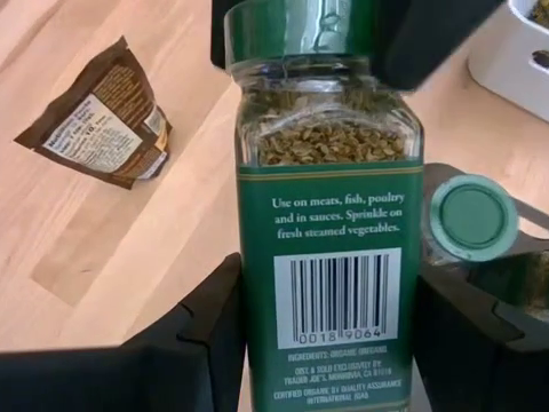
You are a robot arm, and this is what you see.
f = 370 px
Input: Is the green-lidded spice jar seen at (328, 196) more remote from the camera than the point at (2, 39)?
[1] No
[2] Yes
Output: 1
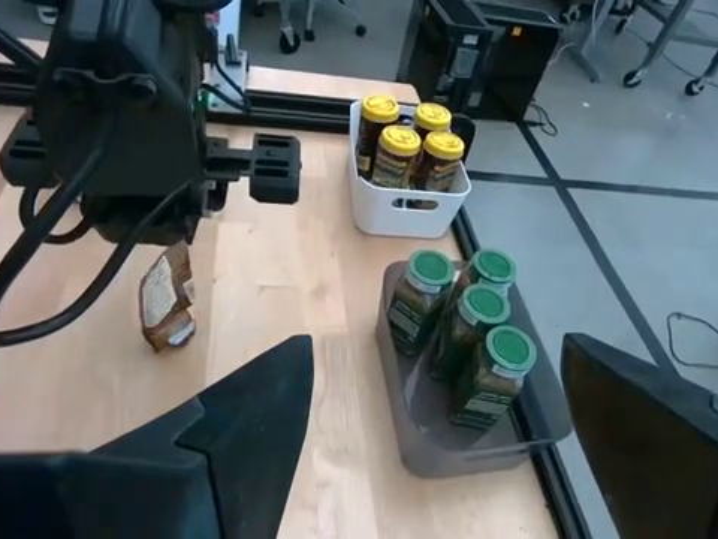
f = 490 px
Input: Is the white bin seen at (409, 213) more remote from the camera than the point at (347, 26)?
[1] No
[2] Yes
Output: 1
